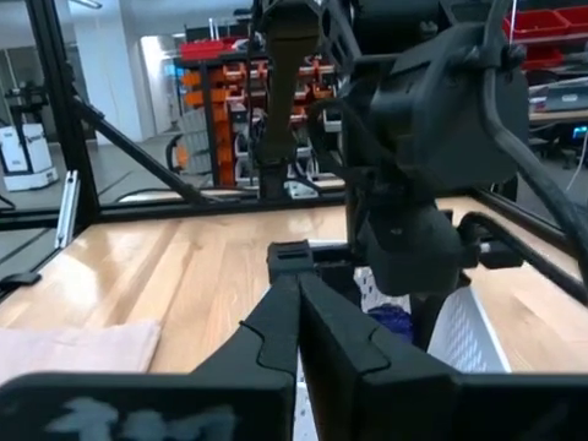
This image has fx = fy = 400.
Operator: Which sits in front relative to the camera, point (163, 319) or point (72, 148)? Use a full sentence.
Robot: Depth-wise, of point (163, 319) and point (72, 148), the nearer is point (163, 319).
Operator: Which sits in front relative to the camera, point (194, 200) or point (276, 116)? Use a full sentence.
Robot: Depth-wise, of point (194, 200) and point (276, 116), the nearer is point (276, 116).
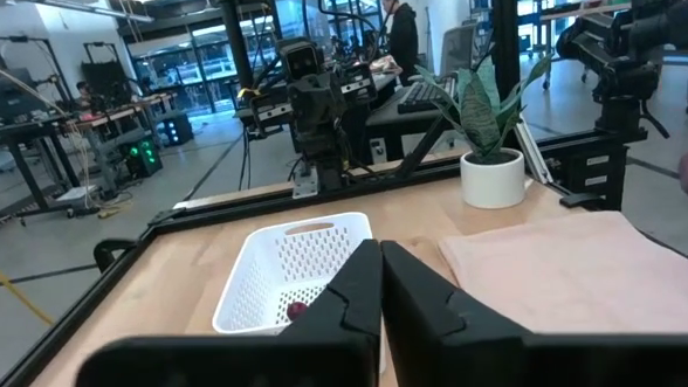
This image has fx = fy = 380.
Operator: Which sits in front relative to the camera, point (647, 48) or point (412, 359)? Use a full sentence.
Robot: Depth-wise, of point (647, 48) and point (412, 359), the nearer is point (412, 359).
Operator: Which sits in front relative to the camera, point (547, 4) or point (582, 199)? Use a full sentence.
Robot: Depth-wise, of point (547, 4) and point (582, 199), the nearer is point (582, 199).
